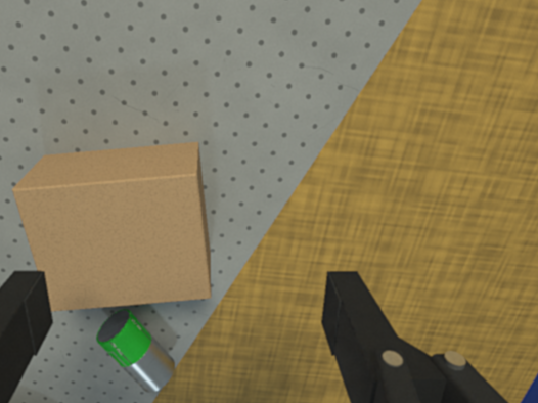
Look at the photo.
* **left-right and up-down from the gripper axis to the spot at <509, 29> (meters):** right 0.16 and up 0.08
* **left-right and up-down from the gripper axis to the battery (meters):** left 0.04 and down 0.11
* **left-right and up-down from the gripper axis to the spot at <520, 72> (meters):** right 0.17 and up 0.06
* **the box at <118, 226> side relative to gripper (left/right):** left
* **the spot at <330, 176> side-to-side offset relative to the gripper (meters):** right 0.08
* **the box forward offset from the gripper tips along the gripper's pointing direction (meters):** 0.06
